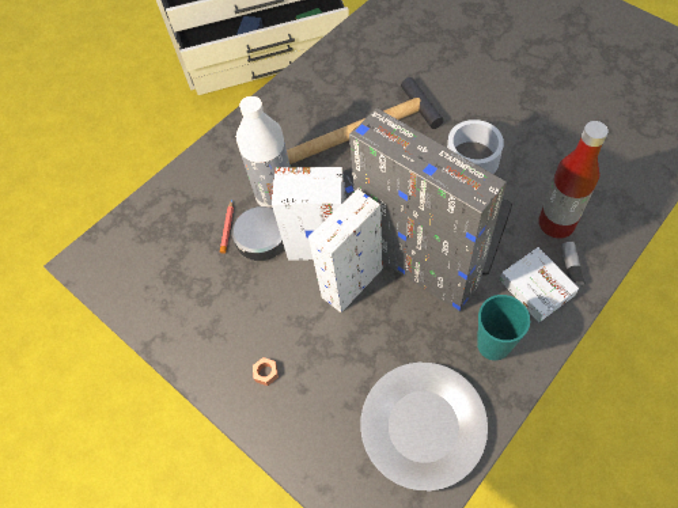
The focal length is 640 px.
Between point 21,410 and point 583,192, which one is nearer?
point 583,192

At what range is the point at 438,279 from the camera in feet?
2.98

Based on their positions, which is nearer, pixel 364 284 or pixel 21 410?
pixel 364 284

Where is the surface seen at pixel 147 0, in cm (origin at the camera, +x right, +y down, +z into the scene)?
(-76.6, -102.4, 261.2)

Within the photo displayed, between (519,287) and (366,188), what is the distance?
0.924 ft

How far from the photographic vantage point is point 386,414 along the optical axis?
87.5 centimetres

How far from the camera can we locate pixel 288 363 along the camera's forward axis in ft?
3.05

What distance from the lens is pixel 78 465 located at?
1732 mm

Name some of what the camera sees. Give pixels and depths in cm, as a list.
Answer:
- box (305, 204): 86.9 cm
- can (257, 234): 99.7 cm
- bottle (574, 184): 87.1 cm

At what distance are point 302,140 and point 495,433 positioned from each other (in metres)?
0.59

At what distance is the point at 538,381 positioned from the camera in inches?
34.88

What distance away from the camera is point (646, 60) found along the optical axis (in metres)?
1.17

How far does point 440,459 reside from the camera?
842mm

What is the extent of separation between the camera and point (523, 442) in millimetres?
1662

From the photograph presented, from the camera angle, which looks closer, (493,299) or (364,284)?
(493,299)

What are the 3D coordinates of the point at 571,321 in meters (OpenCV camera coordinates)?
(0.347, 0.100, 0.925)

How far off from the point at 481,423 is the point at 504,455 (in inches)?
35.02

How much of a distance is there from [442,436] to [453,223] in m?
0.30
